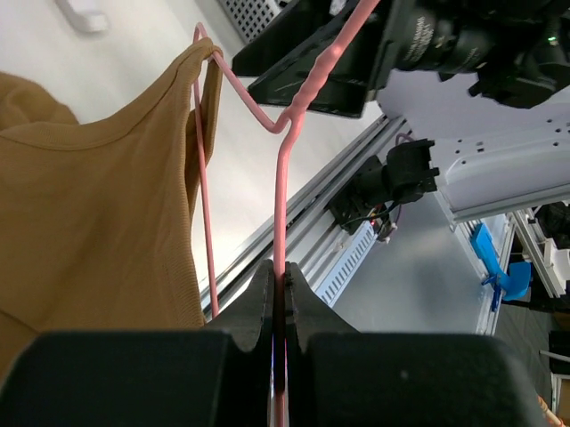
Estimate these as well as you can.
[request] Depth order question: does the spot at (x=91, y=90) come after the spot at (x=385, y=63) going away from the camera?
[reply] yes
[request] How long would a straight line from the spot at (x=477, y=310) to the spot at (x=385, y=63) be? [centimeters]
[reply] Estimated: 83.8 centimetres.
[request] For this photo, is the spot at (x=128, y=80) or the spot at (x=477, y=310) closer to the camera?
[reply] The spot at (x=128, y=80), it seems.
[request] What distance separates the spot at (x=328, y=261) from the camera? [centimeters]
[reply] The camera is 54.3 centimetres from the spot at (x=328, y=261).
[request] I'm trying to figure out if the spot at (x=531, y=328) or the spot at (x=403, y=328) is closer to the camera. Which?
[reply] The spot at (x=403, y=328), it seems.
